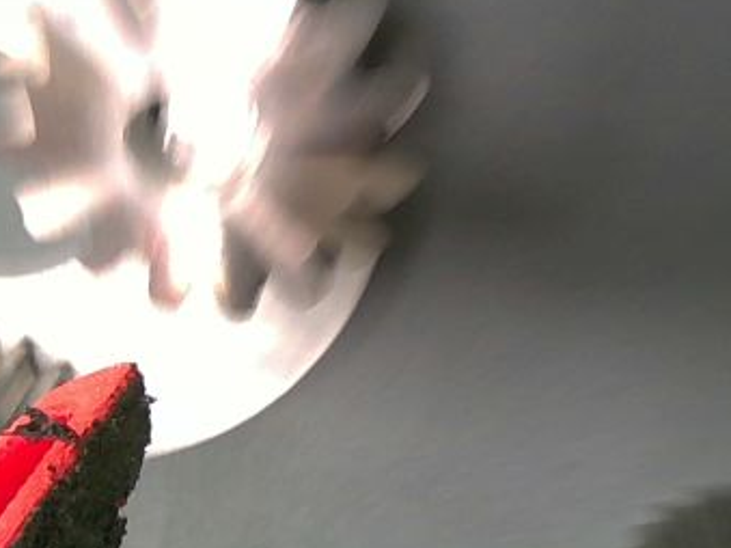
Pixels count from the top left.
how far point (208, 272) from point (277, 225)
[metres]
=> It comes to 0.011 m.
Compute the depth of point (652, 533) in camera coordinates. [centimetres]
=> Estimated at 19.0 cm.
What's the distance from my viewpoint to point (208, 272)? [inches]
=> Somewhere near 4.3 in.
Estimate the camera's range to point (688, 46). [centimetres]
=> The depth is 12.5 cm.
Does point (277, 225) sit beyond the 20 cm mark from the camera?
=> no
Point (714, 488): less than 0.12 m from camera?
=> no
